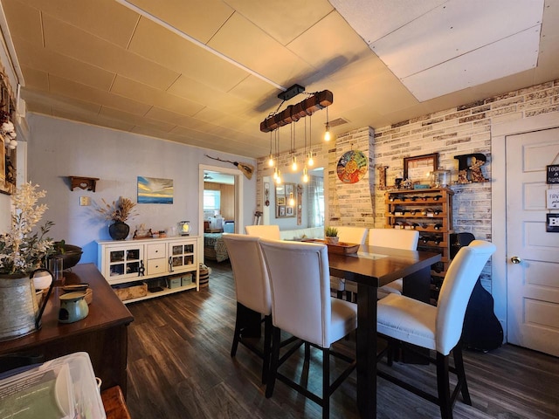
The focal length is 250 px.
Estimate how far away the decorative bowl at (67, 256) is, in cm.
193.1
